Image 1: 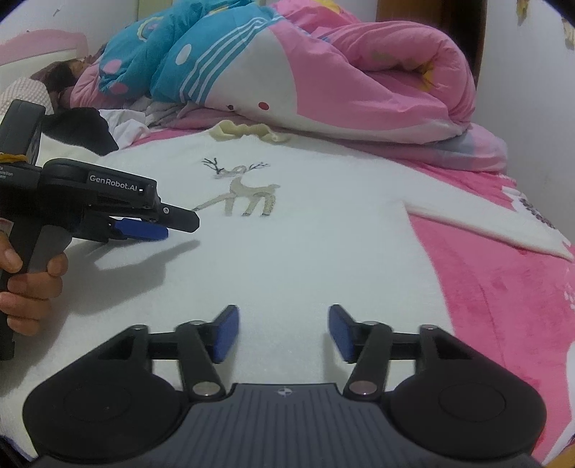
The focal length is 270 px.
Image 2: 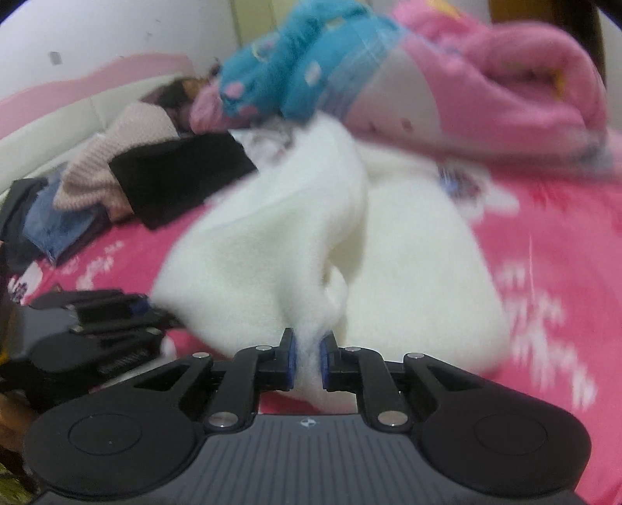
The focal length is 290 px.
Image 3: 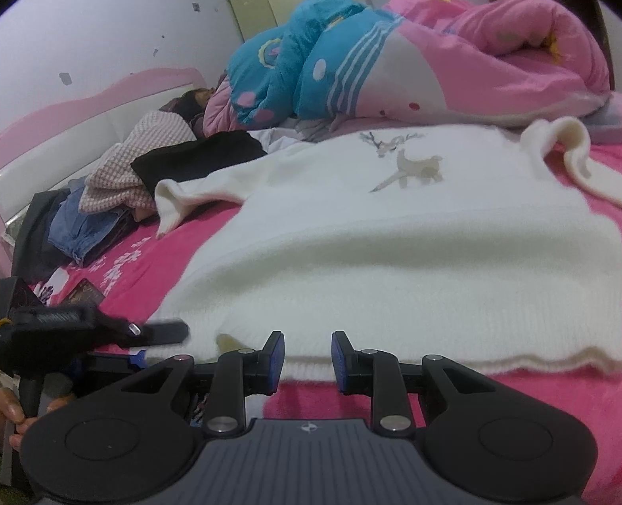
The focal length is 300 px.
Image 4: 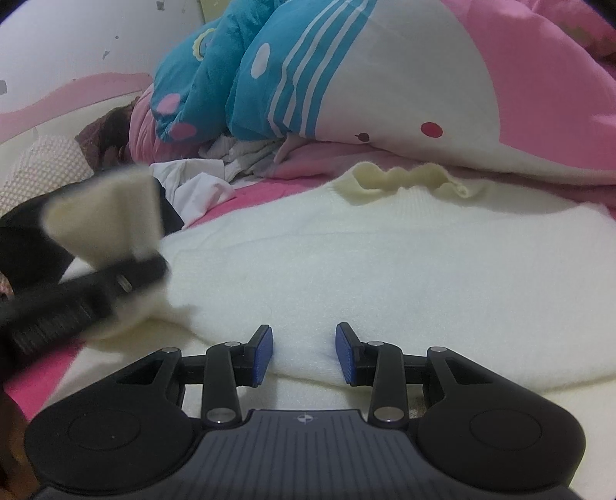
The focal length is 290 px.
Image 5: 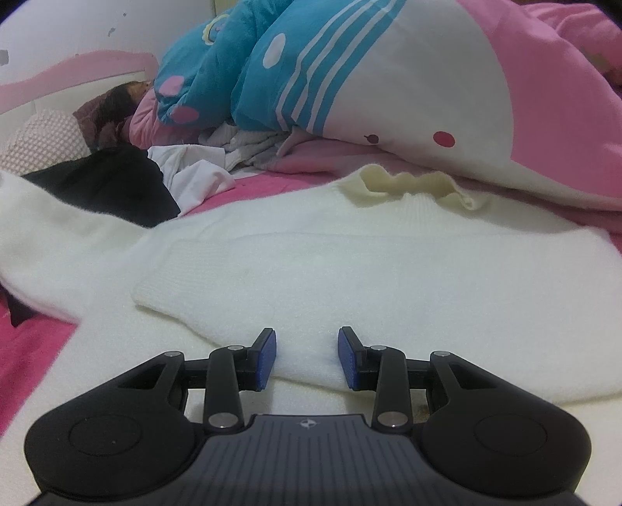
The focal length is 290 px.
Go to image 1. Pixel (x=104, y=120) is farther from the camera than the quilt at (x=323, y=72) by 7.7 centimetres.
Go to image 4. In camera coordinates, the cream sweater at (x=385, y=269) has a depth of 18.9 centimetres.
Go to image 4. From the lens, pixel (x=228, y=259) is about 22.6 centimetres away.
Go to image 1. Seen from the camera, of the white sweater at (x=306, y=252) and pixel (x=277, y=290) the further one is the white sweater at (x=306, y=252).
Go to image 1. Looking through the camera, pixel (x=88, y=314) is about 16.4 centimetres away.
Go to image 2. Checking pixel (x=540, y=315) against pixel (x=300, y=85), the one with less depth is pixel (x=540, y=315).
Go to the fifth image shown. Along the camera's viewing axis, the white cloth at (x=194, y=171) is 39.0 centimetres out.
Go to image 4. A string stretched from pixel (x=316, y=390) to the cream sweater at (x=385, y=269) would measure 9.4 centimetres.
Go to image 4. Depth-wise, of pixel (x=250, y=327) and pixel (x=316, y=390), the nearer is pixel (x=316, y=390).
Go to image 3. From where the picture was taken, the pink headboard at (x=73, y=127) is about 86.2 centimetres away.
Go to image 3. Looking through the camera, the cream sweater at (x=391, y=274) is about 21.3 centimetres away.
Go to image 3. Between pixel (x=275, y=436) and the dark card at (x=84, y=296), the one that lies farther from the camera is the dark card at (x=84, y=296).
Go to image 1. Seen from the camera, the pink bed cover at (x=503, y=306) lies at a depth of 20.9 centimetres.
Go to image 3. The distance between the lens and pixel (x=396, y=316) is 18.5 centimetres.
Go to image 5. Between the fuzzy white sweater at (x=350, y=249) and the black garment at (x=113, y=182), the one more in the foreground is the fuzzy white sweater.
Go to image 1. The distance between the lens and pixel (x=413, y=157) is 50.7 centimetres.
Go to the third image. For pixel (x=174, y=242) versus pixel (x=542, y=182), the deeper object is pixel (x=174, y=242).
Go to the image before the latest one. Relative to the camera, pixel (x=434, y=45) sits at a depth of 17.0 centimetres.
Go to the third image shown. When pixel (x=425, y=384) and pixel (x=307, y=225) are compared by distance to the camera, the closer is pixel (x=425, y=384).
